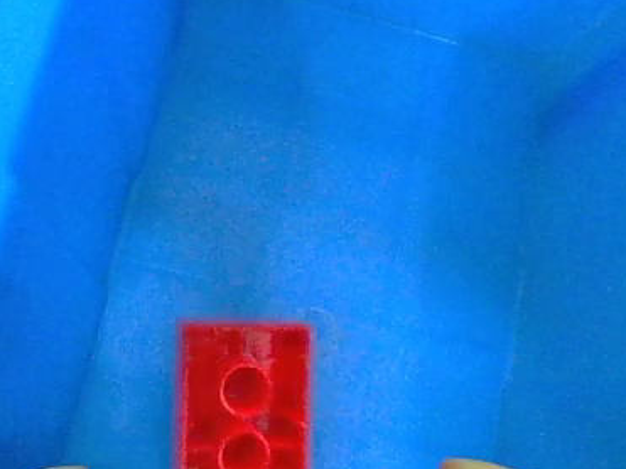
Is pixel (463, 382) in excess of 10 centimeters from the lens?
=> yep
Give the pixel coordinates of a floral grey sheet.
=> There isn't a floral grey sheet in this view.
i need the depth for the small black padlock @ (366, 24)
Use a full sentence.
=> This image doesn't seem to have a small black padlock in it.
